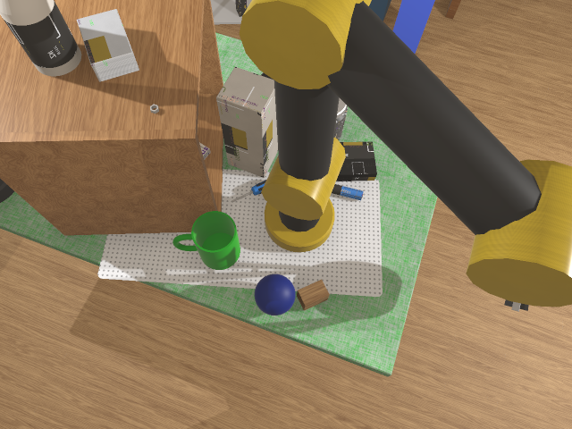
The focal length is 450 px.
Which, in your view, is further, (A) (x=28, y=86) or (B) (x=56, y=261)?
(B) (x=56, y=261)

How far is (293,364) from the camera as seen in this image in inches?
56.14

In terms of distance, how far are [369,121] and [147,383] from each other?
1258mm

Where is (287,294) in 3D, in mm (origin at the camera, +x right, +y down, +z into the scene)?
(2, 125, 710)

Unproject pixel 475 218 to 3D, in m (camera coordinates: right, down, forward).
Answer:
(0.168, 0.004, 0.405)

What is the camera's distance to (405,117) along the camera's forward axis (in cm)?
38.5

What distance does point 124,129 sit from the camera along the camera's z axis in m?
0.553

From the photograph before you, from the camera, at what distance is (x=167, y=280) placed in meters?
0.776

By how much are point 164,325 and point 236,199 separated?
802 millimetres

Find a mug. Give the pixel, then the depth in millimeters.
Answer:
(213, 237), 807 millimeters

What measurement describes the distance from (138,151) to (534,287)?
0.461m

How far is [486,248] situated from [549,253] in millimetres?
47

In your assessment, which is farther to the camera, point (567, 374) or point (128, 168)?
point (567, 374)

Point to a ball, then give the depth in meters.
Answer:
(274,294), 0.703 meters

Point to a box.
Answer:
(357, 162)

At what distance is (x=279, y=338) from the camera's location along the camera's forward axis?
4.784 ft

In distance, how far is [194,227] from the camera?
0.723m

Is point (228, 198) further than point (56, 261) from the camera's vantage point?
No

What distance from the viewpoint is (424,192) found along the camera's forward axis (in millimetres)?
858

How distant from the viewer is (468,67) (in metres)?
1.947
